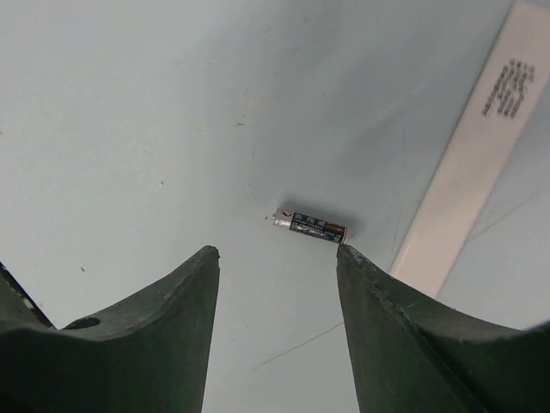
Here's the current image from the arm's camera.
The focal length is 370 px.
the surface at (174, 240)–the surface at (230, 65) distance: 102 mm.
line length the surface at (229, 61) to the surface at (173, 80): 32 mm.
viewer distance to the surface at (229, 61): 191 mm.
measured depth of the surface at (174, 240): 217 mm.
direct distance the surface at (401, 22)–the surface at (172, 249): 171 mm.
